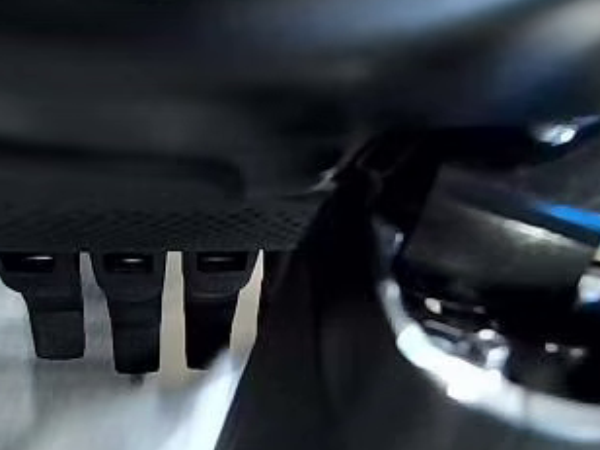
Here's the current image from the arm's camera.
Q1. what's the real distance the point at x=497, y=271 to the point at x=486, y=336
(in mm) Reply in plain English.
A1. roughly 9 millimetres

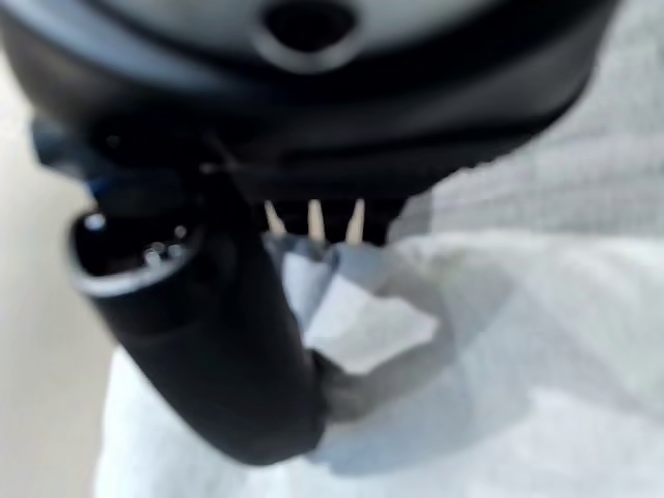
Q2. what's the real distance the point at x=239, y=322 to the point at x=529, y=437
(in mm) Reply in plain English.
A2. roughly 145 millimetres

